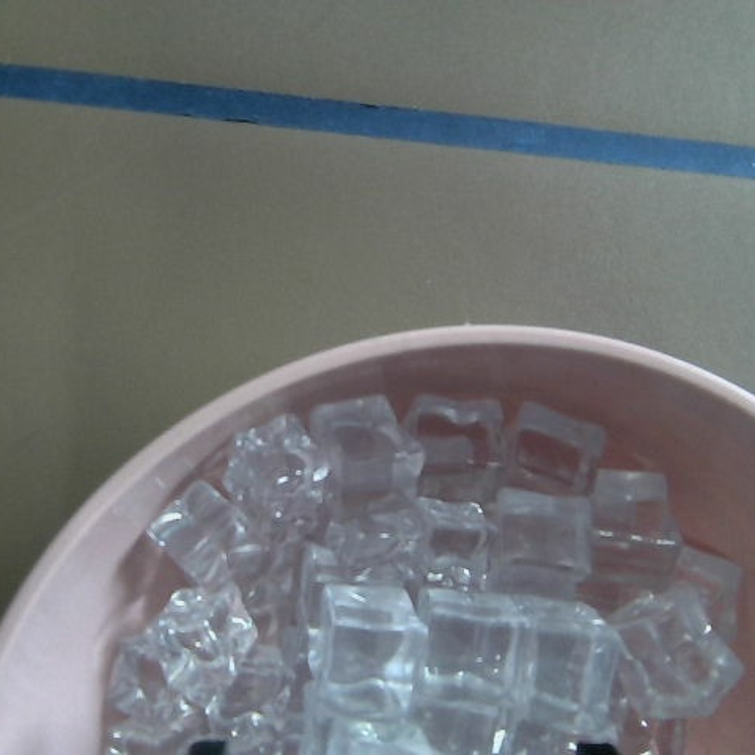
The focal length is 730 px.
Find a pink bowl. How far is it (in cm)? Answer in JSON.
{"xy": [752, 480], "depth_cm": 16.0}
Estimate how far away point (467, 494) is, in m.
0.19
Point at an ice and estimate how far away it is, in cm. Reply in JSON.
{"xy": [552, 449], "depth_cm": 18.8}
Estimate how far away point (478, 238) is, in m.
0.23
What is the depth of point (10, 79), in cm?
22.2
